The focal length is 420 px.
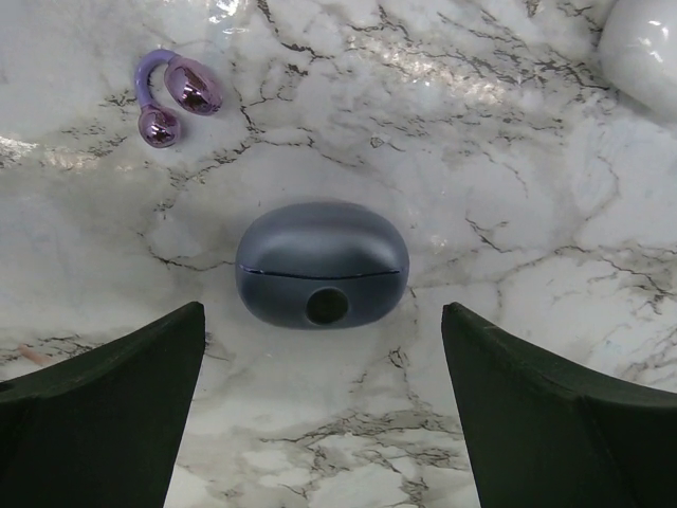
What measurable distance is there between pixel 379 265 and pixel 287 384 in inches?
3.34

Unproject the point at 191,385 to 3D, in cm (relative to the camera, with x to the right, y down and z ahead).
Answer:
(-4.9, 4.1, 13.5)

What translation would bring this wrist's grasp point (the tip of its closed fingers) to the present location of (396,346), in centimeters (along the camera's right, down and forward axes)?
(3.2, 2.2, 4.5)

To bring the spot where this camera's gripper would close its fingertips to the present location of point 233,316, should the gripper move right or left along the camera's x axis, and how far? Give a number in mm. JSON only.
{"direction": "left", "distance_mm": 39}

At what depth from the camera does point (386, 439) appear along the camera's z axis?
221 millimetres

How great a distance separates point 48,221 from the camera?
0.15 meters

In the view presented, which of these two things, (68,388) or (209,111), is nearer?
(68,388)

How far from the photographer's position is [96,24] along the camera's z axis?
0.406 feet

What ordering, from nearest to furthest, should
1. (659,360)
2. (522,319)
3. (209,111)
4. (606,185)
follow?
(209,111)
(606,185)
(522,319)
(659,360)

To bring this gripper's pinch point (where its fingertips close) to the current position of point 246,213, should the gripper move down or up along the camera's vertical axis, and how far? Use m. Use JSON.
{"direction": "up", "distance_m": 0.036}

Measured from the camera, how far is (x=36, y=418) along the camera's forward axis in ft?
0.22

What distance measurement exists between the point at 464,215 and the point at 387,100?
0.06m

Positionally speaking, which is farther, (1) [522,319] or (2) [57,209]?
(1) [522,319]

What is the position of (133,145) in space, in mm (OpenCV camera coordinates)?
(-71, -39, 140)

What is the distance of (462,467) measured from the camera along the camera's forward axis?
0.24 m

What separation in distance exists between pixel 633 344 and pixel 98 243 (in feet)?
0.86

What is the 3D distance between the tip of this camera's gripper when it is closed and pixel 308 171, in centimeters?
5.1

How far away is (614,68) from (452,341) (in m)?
0.11

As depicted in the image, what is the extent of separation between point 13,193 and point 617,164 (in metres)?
0.23

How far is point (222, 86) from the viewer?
137 millimetres

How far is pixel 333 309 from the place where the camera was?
14.6 centimetres

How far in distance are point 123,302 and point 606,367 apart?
244mm

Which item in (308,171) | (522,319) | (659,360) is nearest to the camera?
(308,171)

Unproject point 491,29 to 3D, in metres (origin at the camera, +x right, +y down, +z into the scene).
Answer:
(0.052, -0.080, 0.142)

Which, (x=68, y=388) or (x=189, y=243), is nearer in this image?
(x=68, y=388)

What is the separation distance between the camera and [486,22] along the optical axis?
141mm

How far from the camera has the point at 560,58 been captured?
15.0 cm
